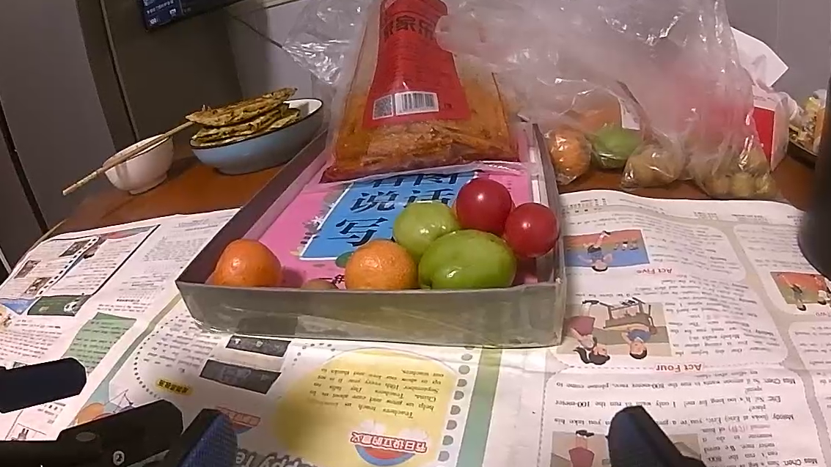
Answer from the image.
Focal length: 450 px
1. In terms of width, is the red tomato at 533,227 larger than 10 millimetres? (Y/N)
Y
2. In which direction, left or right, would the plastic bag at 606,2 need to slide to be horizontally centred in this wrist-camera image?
left
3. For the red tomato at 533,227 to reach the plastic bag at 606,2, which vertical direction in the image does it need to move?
up
